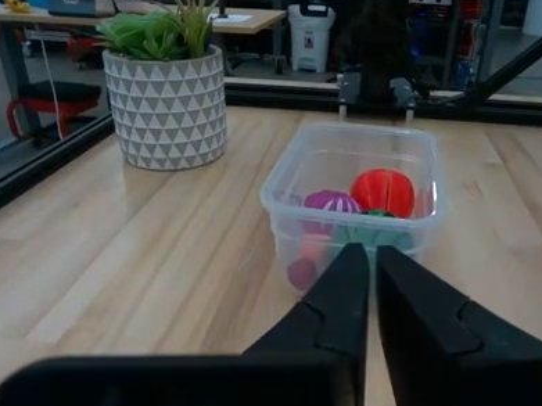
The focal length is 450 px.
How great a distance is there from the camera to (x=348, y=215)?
0.29 meters

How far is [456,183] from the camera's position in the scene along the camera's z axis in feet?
1.67

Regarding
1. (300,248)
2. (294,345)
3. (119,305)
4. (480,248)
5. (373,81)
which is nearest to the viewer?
(294,345)

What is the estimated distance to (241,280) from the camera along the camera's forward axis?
36.8 centimetres

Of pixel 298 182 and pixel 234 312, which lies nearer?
pixel 234 312

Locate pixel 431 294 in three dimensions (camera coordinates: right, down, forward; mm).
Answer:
(28, 16, 75)

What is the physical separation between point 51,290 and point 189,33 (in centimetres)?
30.1

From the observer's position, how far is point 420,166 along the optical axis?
0.40 meters

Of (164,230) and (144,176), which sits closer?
(164,230)

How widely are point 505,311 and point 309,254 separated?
158mm

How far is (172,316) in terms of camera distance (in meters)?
0.34

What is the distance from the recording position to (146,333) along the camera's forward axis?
1.057 feet

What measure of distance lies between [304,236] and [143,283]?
144mm

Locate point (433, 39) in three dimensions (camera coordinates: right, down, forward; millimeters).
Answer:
(1227, -1241, 3237)

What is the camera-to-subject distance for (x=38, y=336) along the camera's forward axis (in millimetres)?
325

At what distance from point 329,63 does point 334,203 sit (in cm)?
441.0

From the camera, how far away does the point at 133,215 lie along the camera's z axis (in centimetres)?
46.1

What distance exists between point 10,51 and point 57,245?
3.04 meters

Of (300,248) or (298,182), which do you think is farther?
(298,182)

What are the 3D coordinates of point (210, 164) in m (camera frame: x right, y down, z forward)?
(-0.073, -0.048, 0.566)

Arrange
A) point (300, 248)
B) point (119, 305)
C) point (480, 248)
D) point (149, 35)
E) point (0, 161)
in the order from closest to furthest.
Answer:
point (300, 248) < point (119, 305) < point (480, 248) < point (149, 35) < point (0, 161)

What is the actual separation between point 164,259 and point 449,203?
0.30m

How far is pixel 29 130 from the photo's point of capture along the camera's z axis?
9.944 ft
